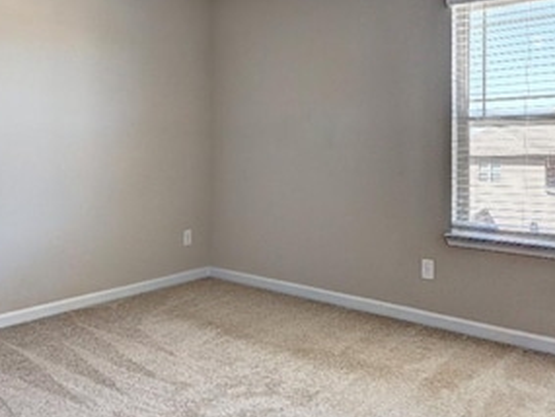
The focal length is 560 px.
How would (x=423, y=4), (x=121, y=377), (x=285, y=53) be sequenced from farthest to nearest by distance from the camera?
1. (x=285, y=53)
2. (x=423, y=4)
3. (x=121, y=377)

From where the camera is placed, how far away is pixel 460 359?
10.5ft

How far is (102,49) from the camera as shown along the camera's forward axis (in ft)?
13.2

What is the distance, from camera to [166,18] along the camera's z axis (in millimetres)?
4404

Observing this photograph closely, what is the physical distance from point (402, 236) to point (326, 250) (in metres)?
0.63

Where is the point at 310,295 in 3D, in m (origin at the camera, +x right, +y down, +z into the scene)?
(0.25, 0.63, 4.31)

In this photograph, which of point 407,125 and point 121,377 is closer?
point 121,377

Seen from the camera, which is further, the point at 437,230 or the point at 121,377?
the point at 437,230

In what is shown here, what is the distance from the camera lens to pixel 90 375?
2959 millimetres

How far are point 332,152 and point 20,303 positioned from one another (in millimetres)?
2326

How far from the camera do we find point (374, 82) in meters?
3.82

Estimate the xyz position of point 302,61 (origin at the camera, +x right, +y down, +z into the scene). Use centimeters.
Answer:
(19, -113, 418)

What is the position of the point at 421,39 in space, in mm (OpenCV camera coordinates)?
(941, -1108, 3575)

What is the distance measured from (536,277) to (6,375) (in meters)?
2.90

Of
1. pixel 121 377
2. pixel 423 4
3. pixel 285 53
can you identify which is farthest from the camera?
pixel 285 53

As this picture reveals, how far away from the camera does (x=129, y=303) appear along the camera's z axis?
418cm

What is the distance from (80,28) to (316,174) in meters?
1.99

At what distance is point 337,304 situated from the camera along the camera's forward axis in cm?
416

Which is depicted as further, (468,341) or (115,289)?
(115,289)

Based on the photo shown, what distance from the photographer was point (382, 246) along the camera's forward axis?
392 centimetres

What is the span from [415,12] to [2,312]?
3.27m

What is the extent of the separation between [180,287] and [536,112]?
2.93 metres

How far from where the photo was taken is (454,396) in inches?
108
